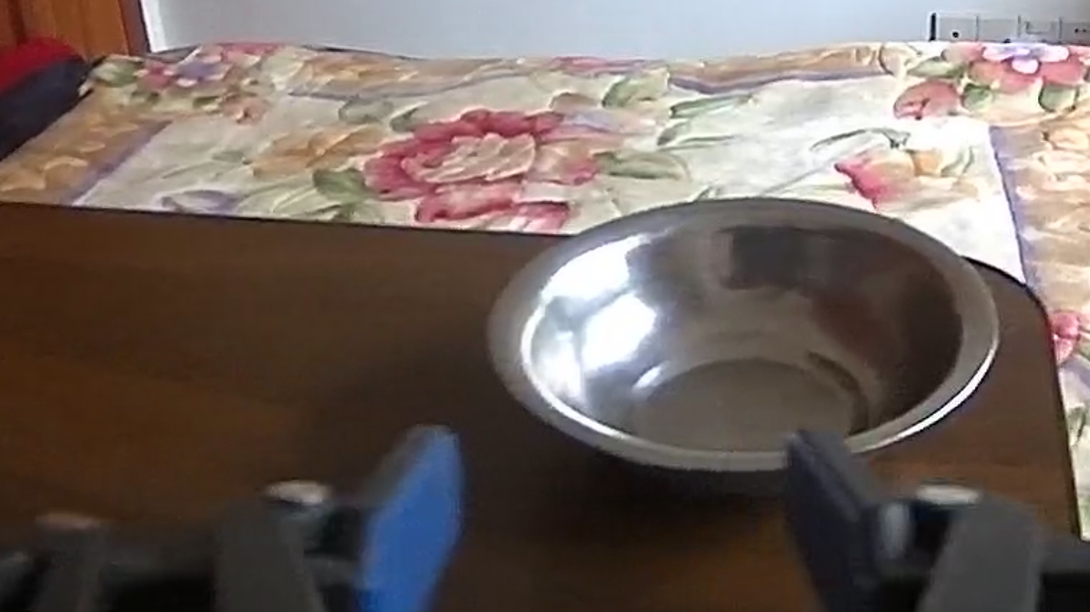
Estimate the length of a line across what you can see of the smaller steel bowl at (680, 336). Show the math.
True size ≈ 13.2 cm
Edge pixels: (489, 337), (998, 337)
Apparent size = 998 - 489 = 509 px
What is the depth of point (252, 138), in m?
1.245
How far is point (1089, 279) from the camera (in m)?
0.839
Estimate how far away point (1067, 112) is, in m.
1.112
